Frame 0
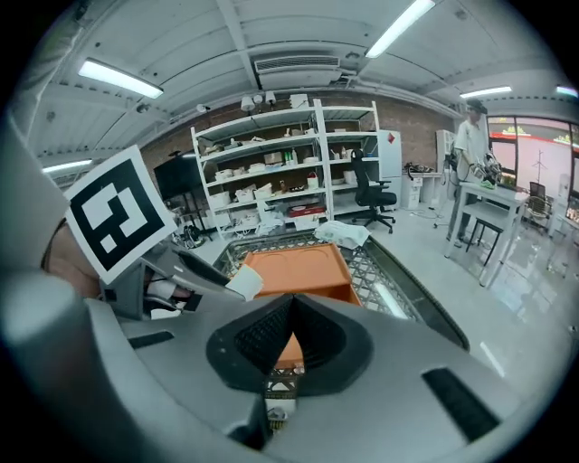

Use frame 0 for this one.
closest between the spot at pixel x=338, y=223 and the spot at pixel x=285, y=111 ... the spot at pixel x=338, y=223
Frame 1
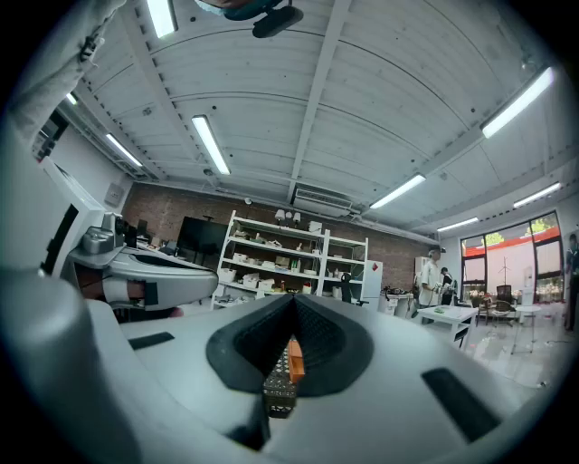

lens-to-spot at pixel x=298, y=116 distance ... 4.7ft
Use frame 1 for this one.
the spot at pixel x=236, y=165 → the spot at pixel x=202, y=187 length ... 4.6ft
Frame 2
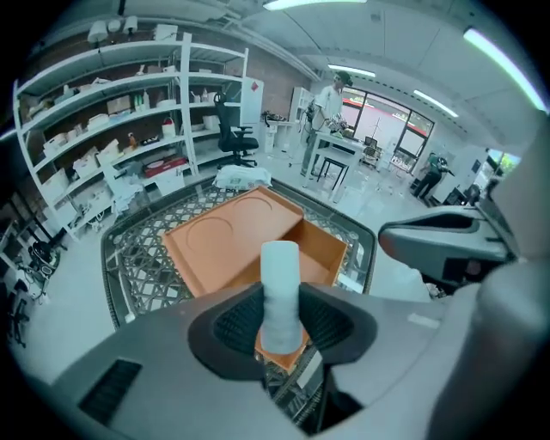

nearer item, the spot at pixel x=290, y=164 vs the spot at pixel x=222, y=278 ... the spot at pixel x=222, y=278
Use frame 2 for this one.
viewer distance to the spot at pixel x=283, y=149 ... 10.5ft
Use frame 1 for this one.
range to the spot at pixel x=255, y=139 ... 6.2ft
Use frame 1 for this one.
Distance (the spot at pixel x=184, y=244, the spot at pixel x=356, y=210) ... 13.5ft
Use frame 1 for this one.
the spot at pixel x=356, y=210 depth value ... 10.5ft
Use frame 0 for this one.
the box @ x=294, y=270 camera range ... 1.0ft
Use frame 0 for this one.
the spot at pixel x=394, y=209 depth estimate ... 7.7ft
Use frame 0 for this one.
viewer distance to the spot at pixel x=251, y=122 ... 5.8ft
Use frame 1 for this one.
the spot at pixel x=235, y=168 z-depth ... 8.4ft
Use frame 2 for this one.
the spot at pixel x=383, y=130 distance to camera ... 10.1ft
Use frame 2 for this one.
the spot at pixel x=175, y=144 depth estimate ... 5.5ft
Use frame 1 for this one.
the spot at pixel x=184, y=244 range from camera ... 8.4ft
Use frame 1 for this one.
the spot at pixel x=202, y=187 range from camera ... 10.5ft
